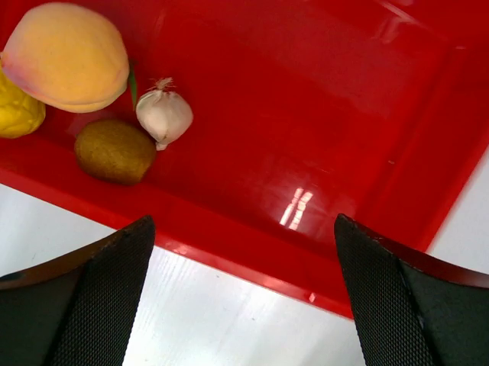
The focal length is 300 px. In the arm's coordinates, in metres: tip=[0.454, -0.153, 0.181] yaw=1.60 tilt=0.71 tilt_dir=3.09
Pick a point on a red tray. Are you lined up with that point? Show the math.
Red tray: pixel (335, 107)
Where the gripper would land, going straight down: (234, 173)
Error right in the picture ≈ 0.102 m
Error up in the picture ≈ 0.065 m
Picture right, in the arm's axes = (cos(yaw), sin(yaw)) = (cos(1.60), sin(1.60)) = (-0.029, 1.000)
Picture up, in the arm's axes = (-sin(yaw), cos(yaw)) = (-1.000, -0.029)
Move = error right * picture right + error up * picture up = 0.102 * (-0.029, 1.000) + 0.065 * (-1.000, -0.029) = (-0.068, 0.100) m
Target = tip + move = (0.454, -0.153) + (-0.068, 0.100) = (0.386, -0.053) m
Distance to move = sqrt((-0.068)^2 + 0.100^2) = 0.121 m
Lined up (within 0.02 m)? 0.121 >= 0.02, so no
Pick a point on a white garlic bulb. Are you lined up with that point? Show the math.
White garlic bulb: pixel (163, 112)
Where the gripper would land, going straight down: (234, 173)
Error right in the picture ≈ -0.060 m
Error up in the picture ≈ 0.059 m
Picture right, in the arm's axes = (cos(yaw), sin(yaw)) = (cos(1.60), sin(1.60)) = (-0.029, 1.000)
Picture up, in the arm's axes = (-sin(yaw), cos(yaw)) = (-1.000, -0.029)
Move = error right * picture right + error up * picture up = -0.060 * (-0.029, 1.000) + 0.059 * (-1.000, -0.029) = (-0.057, -0.062) m
Target = tip + move = (0.454, -0.153) + (-0.057, -0.062) = (0.397, -0.215) m
Distance to move = sqrt((-0.057)^2 + (-0.062)^2) = 0.084 m
Lined up (within 0.02 m)? 0.084 >= 0.02, so no
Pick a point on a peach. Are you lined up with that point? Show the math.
Peach: pixel (65, 56)
Where the gripper would land, going straight down: (234, 173)
Error right in the picture ≈ -0.120 m
Error up in the picture ≈ 0.096 m
Picture right, in the arm's axes = (cos(yaw), sin(yaw)) = (cos(1.60), sin(1.60)) = (-0.029, 1.000)
Picture up, in the arm's axes = (-sin(yaw), cos(yaw)) = (-1.000, -0.029)
Move = error right * picture right + error up * picture up = -0.120 * (-0.029, 1.000) + 0.096 * (-1.000, -0.029) = (-0.093, -0.123) m
Target = tip + move = (0.454, -0.153) + (-0.093, -0.123) = (0.361, -0.276) m
Distance to move = sqrt((-0.093)^2 + (-0.123)^2) = 0.154 m
Lined up (within 0.02 m)? 0.154 >= 0.02, so no
